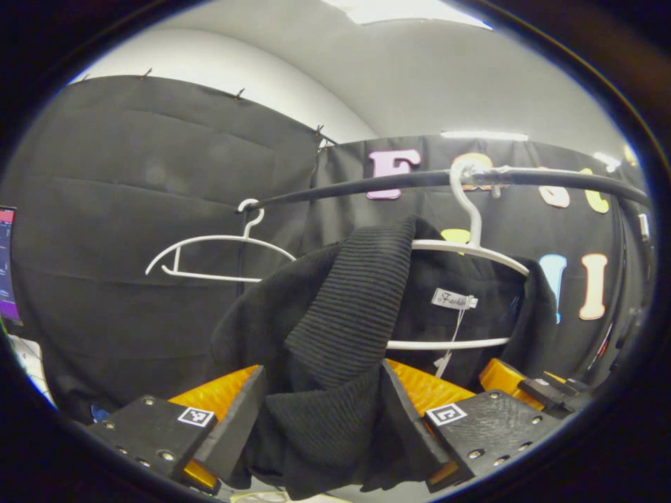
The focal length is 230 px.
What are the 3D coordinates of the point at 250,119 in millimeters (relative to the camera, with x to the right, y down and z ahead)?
(-465, -860, 999)

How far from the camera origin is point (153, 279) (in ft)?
2.25

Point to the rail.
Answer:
(558, 176)

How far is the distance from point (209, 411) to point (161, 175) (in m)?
1.04

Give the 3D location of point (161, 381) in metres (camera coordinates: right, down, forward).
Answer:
(-0.805, 0.704, 0.632)

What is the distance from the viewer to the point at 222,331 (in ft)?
0.52

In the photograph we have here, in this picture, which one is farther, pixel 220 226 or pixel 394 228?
pixel 220 226

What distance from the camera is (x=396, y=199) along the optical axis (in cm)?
105.0

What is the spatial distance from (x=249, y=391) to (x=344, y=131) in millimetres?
2285

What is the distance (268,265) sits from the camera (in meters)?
1.11

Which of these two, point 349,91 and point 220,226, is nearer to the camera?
point 220,226

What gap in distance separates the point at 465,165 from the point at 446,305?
159 millimetres

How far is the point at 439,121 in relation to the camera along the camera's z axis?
1967 millimetres

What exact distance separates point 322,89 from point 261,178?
5.129 feet

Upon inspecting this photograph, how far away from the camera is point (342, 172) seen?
122.4cm

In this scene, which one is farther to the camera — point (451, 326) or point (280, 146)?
point (280, 146)

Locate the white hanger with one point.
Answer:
(467, 248)

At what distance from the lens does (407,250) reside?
0.446 ft

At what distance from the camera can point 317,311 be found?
12.8 cm
